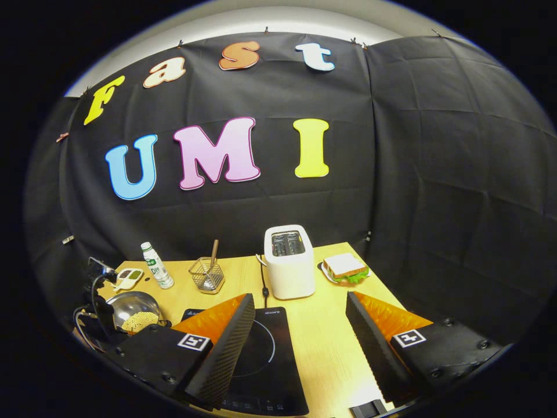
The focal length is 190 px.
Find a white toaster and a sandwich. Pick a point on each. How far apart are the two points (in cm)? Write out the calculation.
White toaster: at (288, 247), depth ≈ 49.8 cm
Sandwich: at (347, 269), depth ≈ 51.9 cm
Offset in the image plane ≈ 19.2 cm
Depth offset = 51.9 − 49.8 = 2.1 cm
Distance = √(offset in the image plane² + depth offset²) = √(19.2² + 2.1²) = 19.3 cm
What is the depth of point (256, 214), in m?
0.85
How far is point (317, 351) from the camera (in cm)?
29.5
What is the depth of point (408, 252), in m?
0.81
